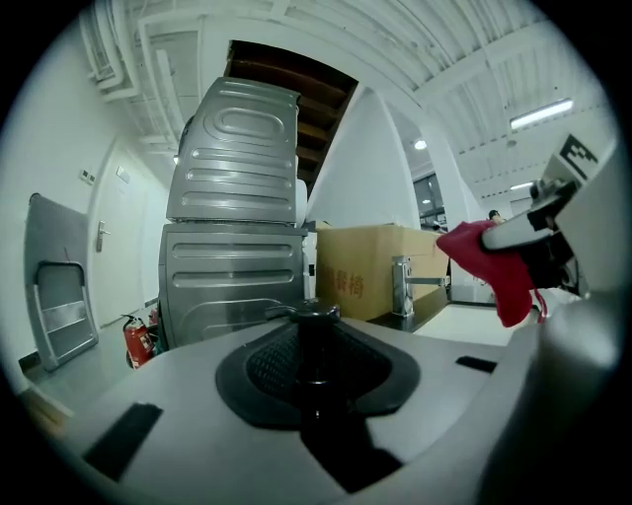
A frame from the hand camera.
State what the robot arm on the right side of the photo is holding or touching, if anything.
The arm on the right has a red cloth-like item at its gripper.
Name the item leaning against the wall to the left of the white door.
A folded step stool
How far does the spot seen at <316, 340> lie from the point of view of this shot (centimeters)?
10.0
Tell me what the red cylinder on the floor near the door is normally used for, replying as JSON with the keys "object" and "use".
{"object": "fire extinguisher", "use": "putting out fires"}
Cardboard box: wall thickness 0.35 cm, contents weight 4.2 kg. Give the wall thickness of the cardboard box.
0.35 cm
